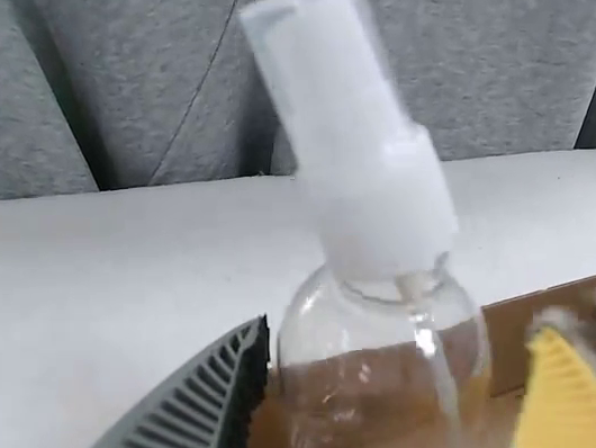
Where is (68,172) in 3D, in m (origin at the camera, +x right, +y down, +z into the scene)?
(-0.143, -0.032, 0.322)

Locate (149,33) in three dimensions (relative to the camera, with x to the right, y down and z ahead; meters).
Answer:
(-0.082, -0.106, 0.287)

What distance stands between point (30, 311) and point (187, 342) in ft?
0.255

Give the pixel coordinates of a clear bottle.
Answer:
[376,391]

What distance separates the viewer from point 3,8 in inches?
10.72

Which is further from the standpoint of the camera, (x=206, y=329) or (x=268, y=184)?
(x=268, y=184)

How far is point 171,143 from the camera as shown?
326 mm

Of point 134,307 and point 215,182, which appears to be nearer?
point 134,307

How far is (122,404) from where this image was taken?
0.636 feet

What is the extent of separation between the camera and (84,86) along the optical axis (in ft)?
0.997

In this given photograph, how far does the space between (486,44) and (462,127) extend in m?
0.052

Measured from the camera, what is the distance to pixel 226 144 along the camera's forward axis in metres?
0.332

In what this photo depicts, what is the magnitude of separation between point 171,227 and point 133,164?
76 mm

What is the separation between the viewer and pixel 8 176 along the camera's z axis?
31.4 centimetres

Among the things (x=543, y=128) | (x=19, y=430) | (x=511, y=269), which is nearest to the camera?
(x=19, y=430)

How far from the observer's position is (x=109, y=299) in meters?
0.238

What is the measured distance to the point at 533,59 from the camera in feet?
1.000

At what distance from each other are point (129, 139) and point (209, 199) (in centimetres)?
6.9
